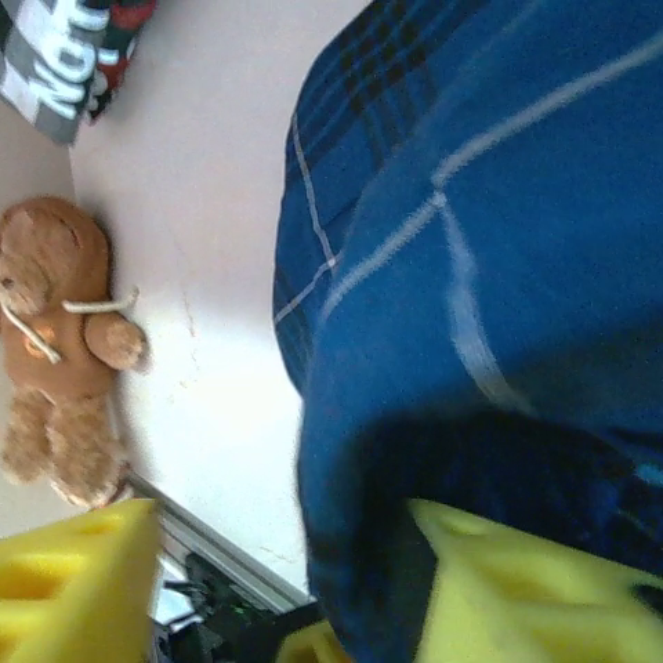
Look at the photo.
Question: By how much, and which way, is the plaid cloth at (54, 55) off to the side of the gripper?
Answer: 149 millimetres left

Question: What vertical correction in the tool frame aligns the tool tip with the plaid cloth at (54, 55)?
Answer: 75 millimetres up

